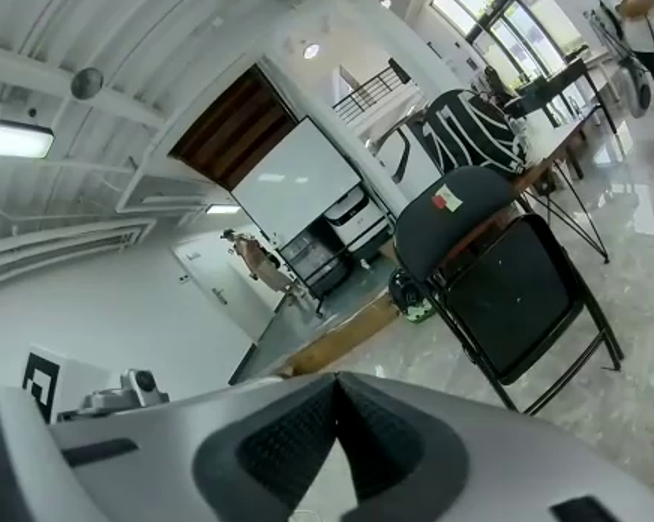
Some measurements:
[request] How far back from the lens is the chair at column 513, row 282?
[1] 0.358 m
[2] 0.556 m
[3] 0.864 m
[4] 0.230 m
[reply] 2
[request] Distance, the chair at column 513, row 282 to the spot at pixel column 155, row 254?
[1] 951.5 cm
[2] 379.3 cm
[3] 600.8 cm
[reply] 2
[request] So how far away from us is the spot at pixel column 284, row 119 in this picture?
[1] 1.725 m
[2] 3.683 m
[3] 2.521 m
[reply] 3
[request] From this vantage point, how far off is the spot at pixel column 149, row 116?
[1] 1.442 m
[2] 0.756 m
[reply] 1
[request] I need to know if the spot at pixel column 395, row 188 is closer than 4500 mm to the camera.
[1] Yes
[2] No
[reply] 1
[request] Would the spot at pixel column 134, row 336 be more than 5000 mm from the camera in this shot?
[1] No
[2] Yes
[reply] 1
